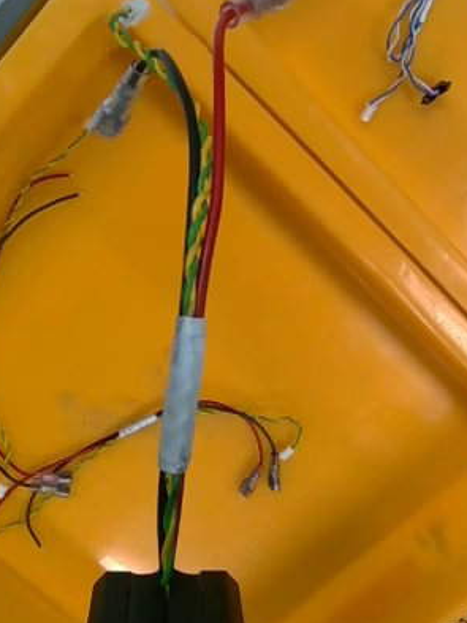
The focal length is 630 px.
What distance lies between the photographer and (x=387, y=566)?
1.235 feet

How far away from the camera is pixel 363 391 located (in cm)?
35.8

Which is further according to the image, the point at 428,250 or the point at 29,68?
the point at 428,250

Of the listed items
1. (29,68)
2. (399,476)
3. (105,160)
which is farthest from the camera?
(399,476)

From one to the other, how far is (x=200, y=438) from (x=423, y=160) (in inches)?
7.50

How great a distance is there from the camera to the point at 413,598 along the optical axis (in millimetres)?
350

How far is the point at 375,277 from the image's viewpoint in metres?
0.274

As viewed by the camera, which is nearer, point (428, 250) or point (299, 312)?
point (428, 250)

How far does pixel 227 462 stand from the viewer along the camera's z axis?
0.364 metres

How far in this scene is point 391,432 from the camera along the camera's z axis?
0.368 metres

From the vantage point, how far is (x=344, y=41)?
0.987 ft

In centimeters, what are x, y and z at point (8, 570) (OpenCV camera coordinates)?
(-13.7, 15.8, 37.4)

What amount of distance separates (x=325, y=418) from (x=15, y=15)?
26.2 cm

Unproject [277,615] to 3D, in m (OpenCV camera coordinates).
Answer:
(0.027, 0.190, 0.401)

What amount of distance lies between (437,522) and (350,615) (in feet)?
0.240

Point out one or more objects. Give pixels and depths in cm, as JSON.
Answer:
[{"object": "yellow bin", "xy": [420, 416], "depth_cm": 36.7}]

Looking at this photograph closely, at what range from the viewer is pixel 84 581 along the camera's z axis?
1.254ft

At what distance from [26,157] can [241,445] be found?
7.74 inches
